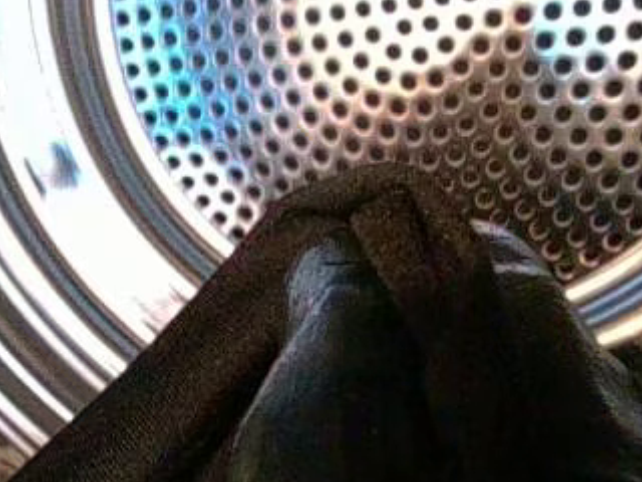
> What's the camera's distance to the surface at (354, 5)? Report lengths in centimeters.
41.1
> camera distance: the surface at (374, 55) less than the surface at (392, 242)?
nope
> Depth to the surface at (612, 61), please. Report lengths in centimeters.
38.4
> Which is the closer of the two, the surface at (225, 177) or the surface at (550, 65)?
surface at (550, 65)
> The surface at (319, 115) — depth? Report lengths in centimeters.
42.9
